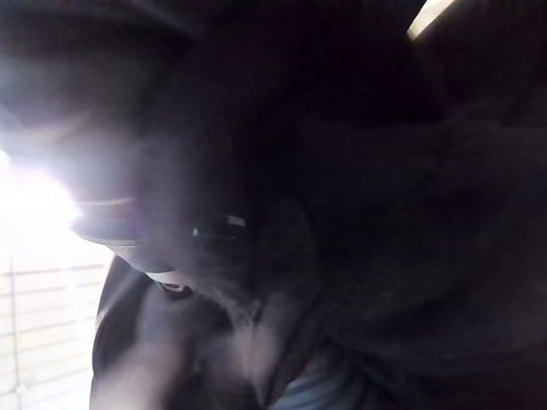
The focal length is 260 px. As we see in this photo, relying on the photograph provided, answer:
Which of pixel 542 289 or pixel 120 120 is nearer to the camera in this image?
pixel 120 120

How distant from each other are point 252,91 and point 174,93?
0.02 metres

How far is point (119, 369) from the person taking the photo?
77mm

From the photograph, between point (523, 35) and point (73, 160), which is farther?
point (523, 35)

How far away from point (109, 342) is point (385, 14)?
128 millimetres

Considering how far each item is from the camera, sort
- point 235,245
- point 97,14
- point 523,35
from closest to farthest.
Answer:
point 97,14
point 235,245
point 523,35

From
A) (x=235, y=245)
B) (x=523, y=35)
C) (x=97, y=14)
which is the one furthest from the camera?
(x=523, y=35)

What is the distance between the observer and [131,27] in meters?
0.04

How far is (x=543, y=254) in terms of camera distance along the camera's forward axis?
0.08 metres

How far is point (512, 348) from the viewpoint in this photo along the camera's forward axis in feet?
0.26

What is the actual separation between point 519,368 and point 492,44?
4.84 inches

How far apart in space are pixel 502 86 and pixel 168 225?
0.439 ft

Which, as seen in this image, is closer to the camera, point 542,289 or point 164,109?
point 164,109

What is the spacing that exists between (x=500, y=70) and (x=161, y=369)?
163mm

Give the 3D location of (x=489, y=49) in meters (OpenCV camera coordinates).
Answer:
(0.091, -0.068, 0.103)

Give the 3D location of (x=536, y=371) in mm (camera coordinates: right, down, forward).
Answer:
(91, 52, 83)

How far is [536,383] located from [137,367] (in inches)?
5.66

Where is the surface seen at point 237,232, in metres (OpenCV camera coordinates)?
(-0.007, 0.004, 0.063)

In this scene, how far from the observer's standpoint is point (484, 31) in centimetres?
10.3

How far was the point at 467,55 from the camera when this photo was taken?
10.5 centimetres

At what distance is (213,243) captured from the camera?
0.06 m

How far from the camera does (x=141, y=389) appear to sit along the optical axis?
0.240ft

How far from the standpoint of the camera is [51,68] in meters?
0.04
